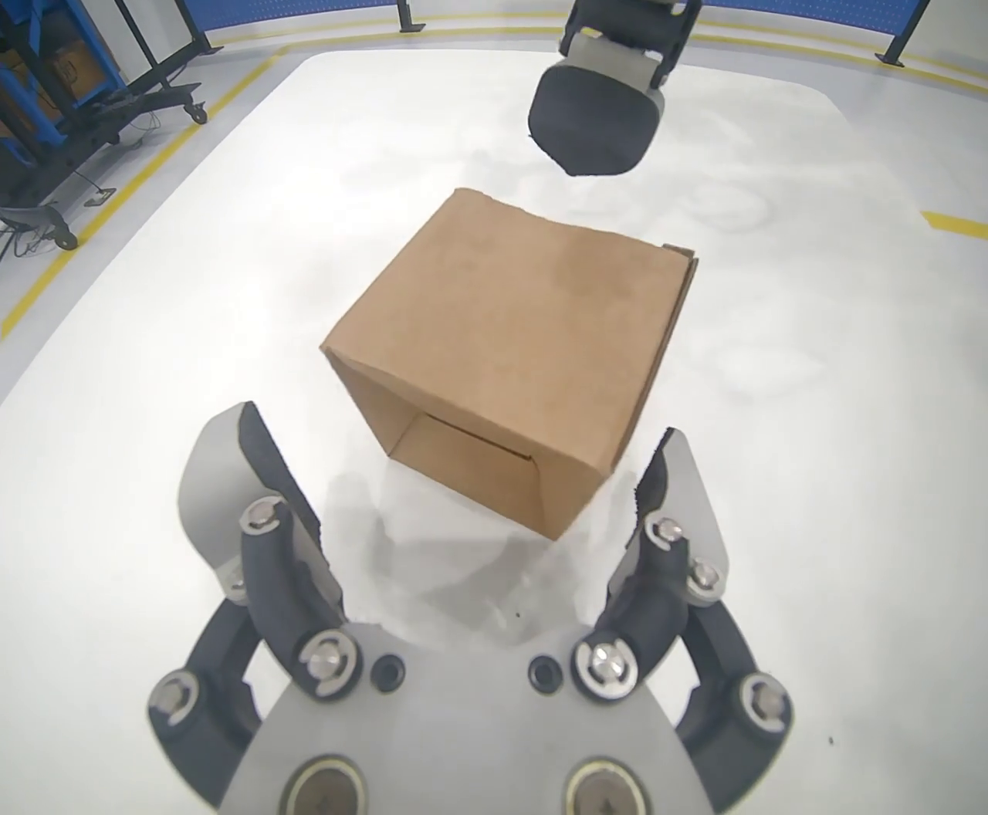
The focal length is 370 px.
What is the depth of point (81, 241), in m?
1.34
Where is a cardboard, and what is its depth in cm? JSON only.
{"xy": [499, 360], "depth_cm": 8.9}
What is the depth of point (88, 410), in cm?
18.4
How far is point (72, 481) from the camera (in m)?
0.17
